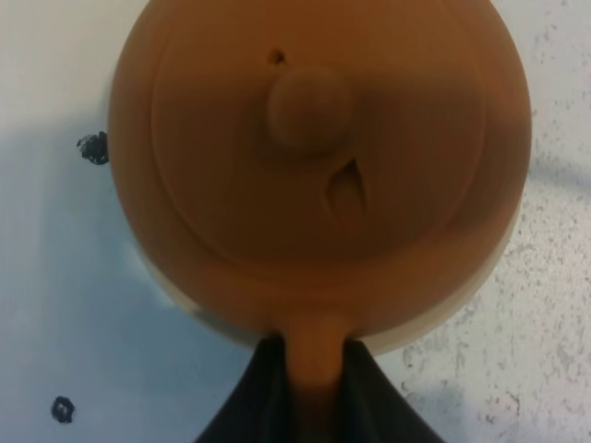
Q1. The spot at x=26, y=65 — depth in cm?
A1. 16.8cm

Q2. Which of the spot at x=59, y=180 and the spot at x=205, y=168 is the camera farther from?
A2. the spot at x=59, y=180

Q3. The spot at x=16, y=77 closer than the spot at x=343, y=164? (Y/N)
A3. N

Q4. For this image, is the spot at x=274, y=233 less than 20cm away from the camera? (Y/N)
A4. Y

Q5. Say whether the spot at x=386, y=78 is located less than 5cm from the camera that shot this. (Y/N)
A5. N

